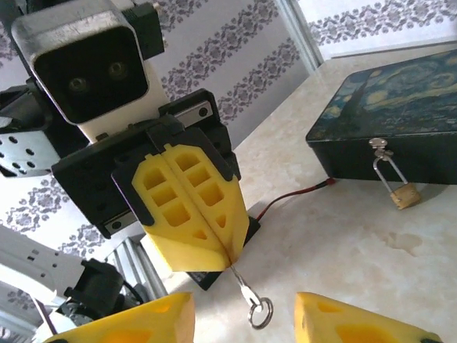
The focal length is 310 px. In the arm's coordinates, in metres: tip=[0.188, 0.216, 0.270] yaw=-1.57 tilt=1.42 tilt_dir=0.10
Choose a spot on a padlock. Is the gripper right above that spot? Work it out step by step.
Padlock: at (404, 194)
Going straight down, the gripper lands: below the image
Offset right in the image ≈ 0.095 m
Offset up in the image ≈ 0.254 m
Image right, in the arm's axes = (cos(yaw), sin(yaw)) = (cos(-1.57), sin(-1.57)) = (0.001, -1.000)
Image up, in the arm's axes = (-sin(yaw), cos(yaw)) = (1.000, 0.001)
Move = offset right · image right + offset up · image up = 0.095 · (0.001, -1.000) + 0.254 · (1.000, 0.001) = (0.254, -0.095) m
Target = tip + move = (0.188, 0.216) + (0.254, -0.095) = (0.442, 0.121) m
Distance to move = √(0.254² + (-0.095)²) = 0.271 m
Lined up (within 0.02 m)? 0.271 ≥ 0.02, so no
